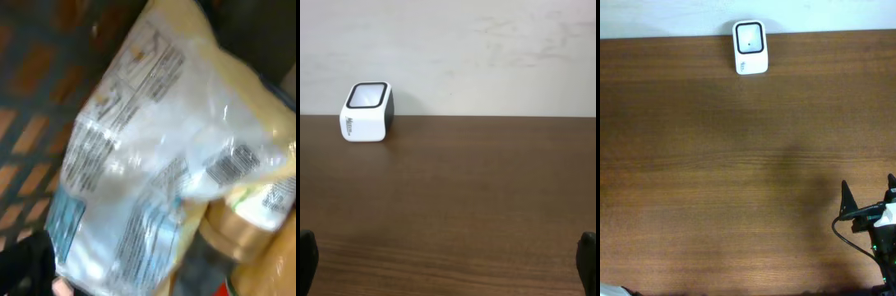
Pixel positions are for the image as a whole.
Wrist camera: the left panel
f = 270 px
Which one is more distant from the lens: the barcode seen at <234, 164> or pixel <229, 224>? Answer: pixel <229, 224>
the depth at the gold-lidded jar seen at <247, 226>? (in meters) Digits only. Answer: 0.160
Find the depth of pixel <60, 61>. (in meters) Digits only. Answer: 0.152
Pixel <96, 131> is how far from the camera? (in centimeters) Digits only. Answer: 15.5
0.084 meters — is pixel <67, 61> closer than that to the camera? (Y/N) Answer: N.
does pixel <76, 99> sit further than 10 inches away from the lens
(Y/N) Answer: N.
